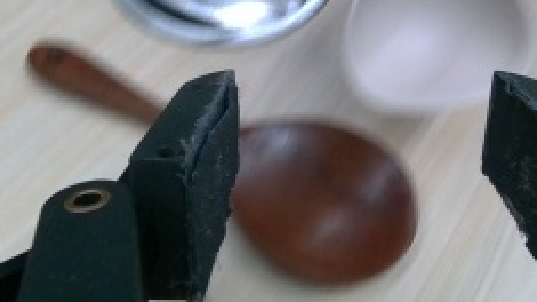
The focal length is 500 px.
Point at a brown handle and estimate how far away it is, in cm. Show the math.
Location: (69, 72)
Edge pixels: (86, 99), (102, 66)
Size in pixels = sqrt((102 - 86)^2 + (99 - 66)^2) = 37 px
True size: about 1.8 cm
Distance = focal length * true size / size in pixels = 500 * 1.8 / 37 = 24.3 cm
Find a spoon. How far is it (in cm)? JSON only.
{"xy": [325, 211], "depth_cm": 22.7}
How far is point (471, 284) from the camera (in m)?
0.225
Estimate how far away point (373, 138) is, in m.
0.259
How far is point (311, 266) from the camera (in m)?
0.214
